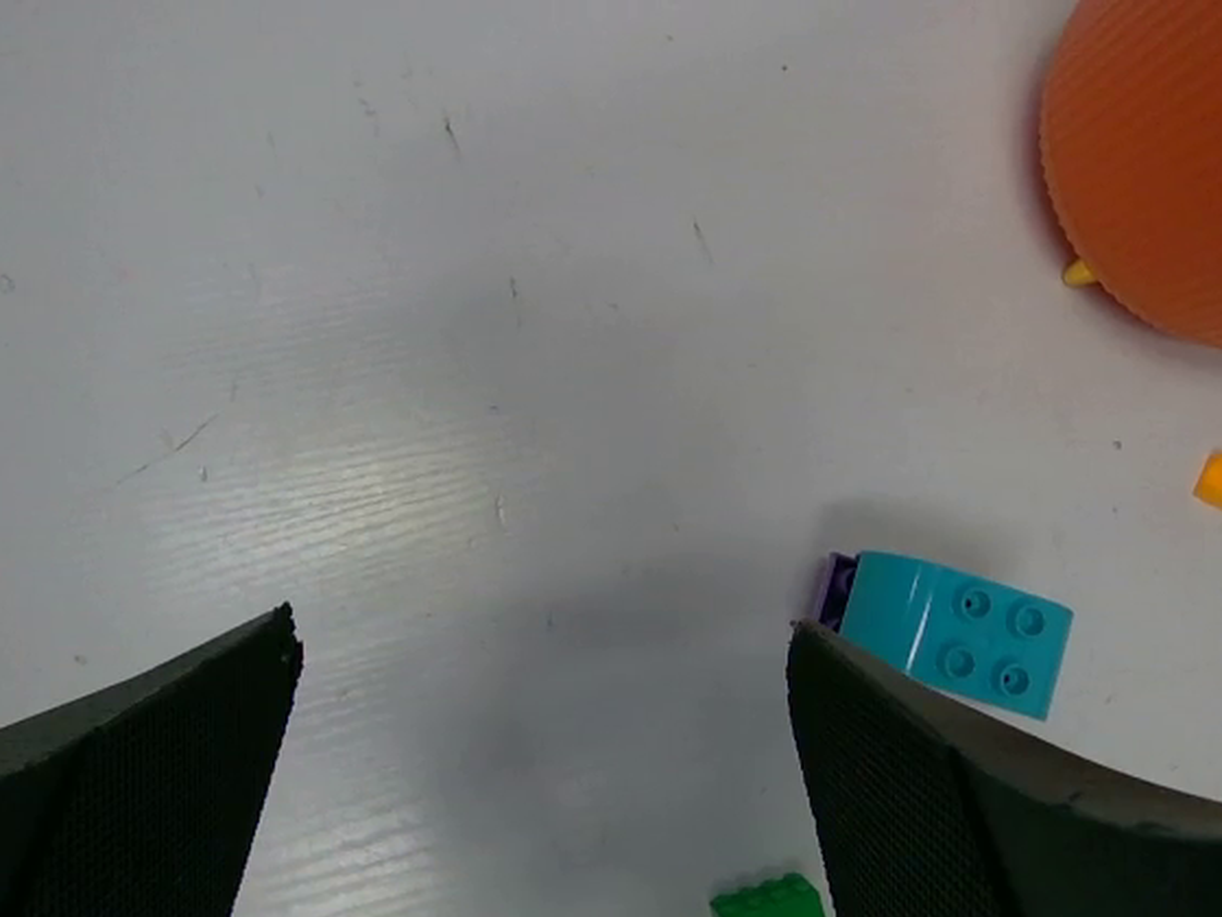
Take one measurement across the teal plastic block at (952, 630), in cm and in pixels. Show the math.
True size ~ 6.1 cm
Edge pixels: (848, 598), (1059, 664)
Apparent size = sqrt((1059 - 848)**2 + (664 - 598)**2) = 221 px
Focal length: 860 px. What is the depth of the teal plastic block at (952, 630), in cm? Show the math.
Distance = focal length * true size / apparent size = 860 * 6.1 / 221 = 23.7 cm
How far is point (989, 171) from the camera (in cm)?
28.9
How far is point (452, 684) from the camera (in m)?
0.264
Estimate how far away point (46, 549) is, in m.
0.252
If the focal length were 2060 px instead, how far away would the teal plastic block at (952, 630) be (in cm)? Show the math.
Distance = focal length * true size / apparent size = 2060 * 6.1 / 221 = 56.9 cm
